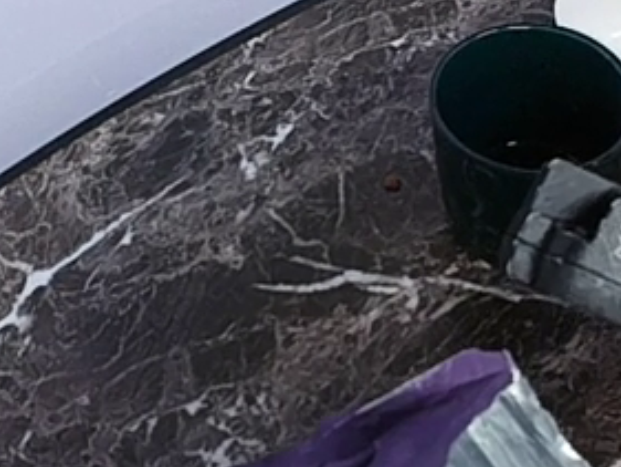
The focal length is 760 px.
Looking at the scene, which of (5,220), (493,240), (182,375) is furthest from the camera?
(5,220)

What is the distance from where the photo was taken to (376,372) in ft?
1.114

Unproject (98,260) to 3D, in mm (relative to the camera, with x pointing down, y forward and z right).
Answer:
(13, 409, -117)

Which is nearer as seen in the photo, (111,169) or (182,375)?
(182,375)

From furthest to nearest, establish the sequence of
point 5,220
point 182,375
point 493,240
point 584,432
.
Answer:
point 5,220
point 182,375
point 493,240
point 584,432

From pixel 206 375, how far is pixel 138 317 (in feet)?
0.174

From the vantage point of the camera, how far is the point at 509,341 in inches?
13.16

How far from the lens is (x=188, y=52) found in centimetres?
50.6

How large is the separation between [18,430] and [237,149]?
0.196m

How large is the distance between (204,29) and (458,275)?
0.837ft

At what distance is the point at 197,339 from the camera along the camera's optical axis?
14.48 inches

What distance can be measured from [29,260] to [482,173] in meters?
0.265

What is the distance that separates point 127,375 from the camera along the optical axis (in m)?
0.365

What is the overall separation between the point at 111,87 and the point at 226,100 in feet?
0.300

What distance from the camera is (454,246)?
0.368 meters

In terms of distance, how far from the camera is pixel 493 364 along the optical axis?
14.3 cm

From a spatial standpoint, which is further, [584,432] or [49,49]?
[49,49]

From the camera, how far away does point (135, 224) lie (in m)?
0.417

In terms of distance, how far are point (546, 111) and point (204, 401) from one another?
215mm

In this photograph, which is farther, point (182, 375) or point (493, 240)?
point (182, 375)

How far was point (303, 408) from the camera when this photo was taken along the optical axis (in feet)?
1.105

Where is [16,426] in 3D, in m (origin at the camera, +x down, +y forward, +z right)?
(0.096, 0.362, -0.152)

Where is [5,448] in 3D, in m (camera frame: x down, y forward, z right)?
(0.106, 0.355, -0.157)
